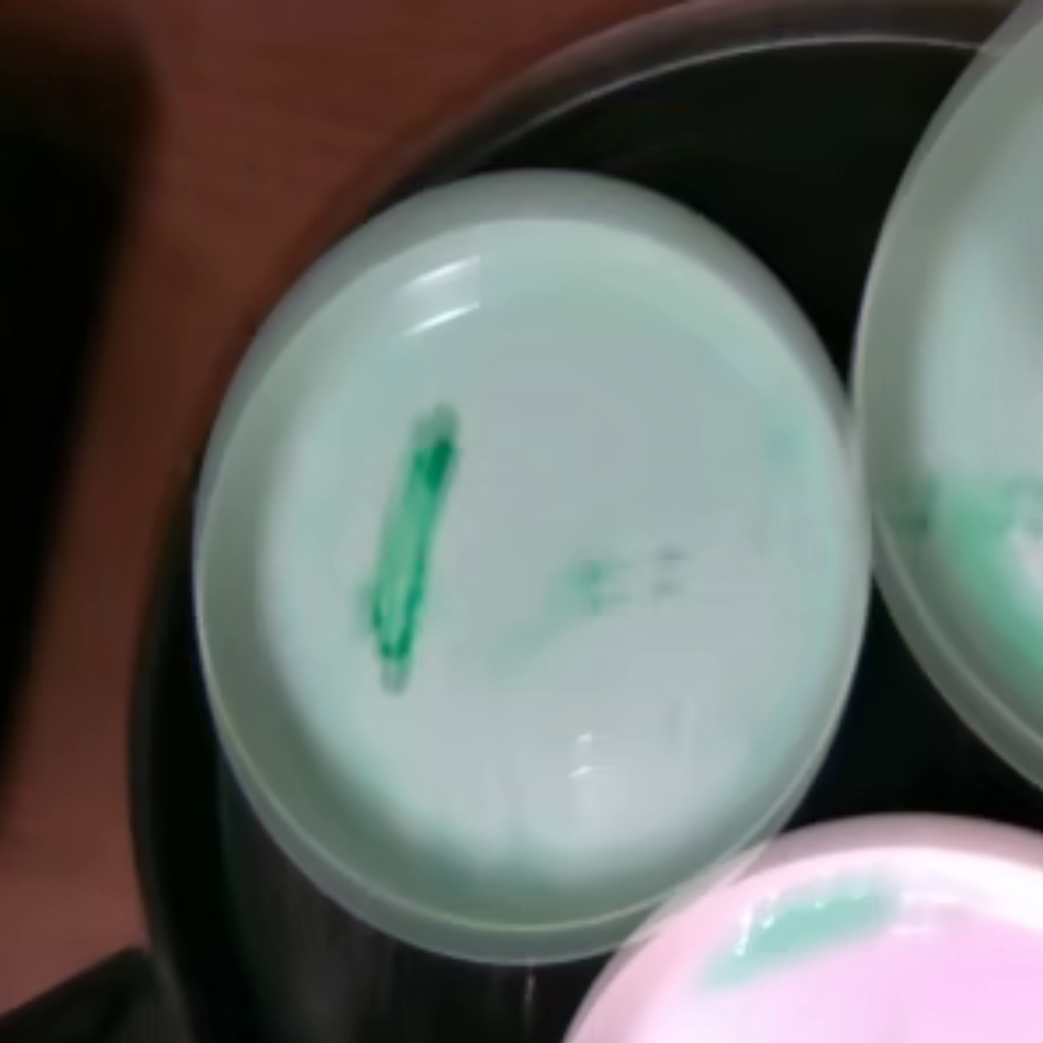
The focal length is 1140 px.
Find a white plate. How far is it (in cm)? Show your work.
Pixel: (537, 523)
Opposite edges: (532, 176), (532, 957)
Apparent span = 957 - 176 = 781 px
Actual span: about 19.5 cm
Depth = focal length * actual span / apparent span = 1140 * 19.5 / 781 = 28.5 cm
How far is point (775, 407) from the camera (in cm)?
26.6
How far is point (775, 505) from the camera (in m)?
0.270
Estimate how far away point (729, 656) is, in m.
0.275
